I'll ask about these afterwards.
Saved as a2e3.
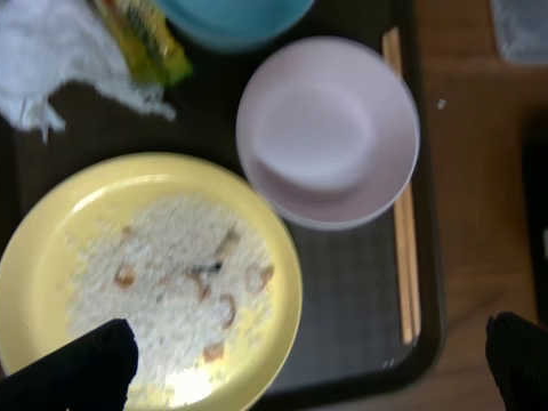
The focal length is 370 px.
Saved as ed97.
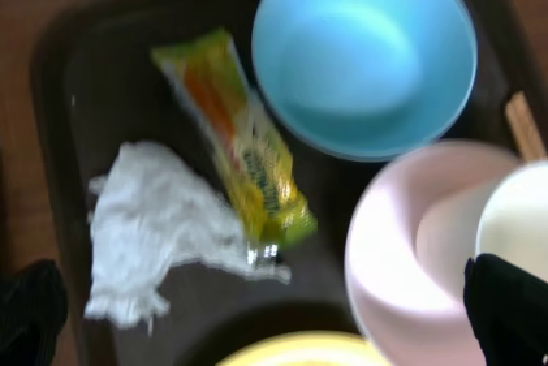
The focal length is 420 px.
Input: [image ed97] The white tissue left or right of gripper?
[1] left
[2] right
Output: [1] left
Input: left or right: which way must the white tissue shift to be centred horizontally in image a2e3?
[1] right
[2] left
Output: [1] right
